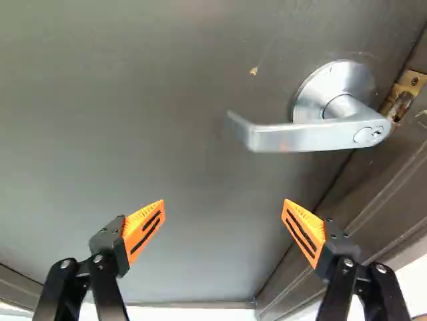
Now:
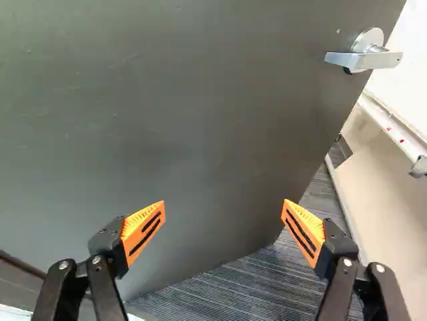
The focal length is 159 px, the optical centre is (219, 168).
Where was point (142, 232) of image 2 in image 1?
on the gripper
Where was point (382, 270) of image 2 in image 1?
on the gripper
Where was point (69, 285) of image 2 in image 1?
on the gripper
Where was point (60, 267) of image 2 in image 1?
on the gripper
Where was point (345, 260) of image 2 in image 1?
on the gripper
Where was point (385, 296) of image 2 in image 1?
on the gripper
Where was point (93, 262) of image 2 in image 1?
on the gripper
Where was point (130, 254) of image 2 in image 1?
on the gripper
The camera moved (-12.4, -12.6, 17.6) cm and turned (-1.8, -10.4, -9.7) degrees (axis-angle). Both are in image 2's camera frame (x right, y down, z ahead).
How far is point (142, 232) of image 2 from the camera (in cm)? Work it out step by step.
Match in image 1: it moves with the camera, so can't triangulate
Estimated depth ≈ 14.5 cm
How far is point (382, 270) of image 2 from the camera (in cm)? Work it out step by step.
Match in image 1: it moves with the camera, so can't triangulate
Estimated depth ≈ 9.5 cm
